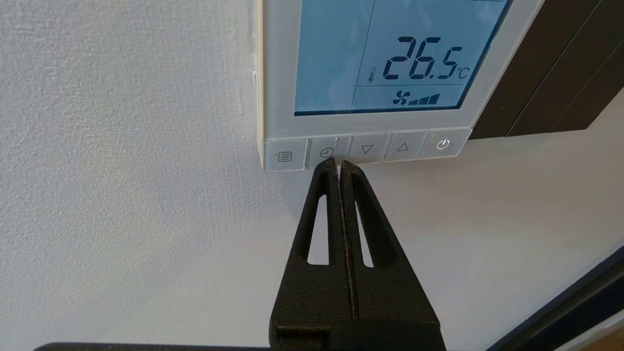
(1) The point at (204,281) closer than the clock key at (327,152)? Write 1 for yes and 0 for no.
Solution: 0
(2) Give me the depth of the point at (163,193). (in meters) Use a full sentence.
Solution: The range from the camera to the point at (163,193) is 0.134 meters.
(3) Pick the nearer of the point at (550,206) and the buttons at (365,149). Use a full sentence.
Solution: Between the point at (550,206) and the buttons at (365,149), the one closer to the camera is the buttons at (365,149).
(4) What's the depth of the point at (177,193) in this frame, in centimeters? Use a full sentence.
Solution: In camera coordinates, the point at (177,193) has a depth of 13.6 centimeters.
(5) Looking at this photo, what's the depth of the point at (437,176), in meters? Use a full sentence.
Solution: The range from the camera to the point at (437,176) is 0.174 meters.
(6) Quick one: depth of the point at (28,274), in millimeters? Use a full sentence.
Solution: The camera is separated from the point at (28,274) by 142 millimeters.
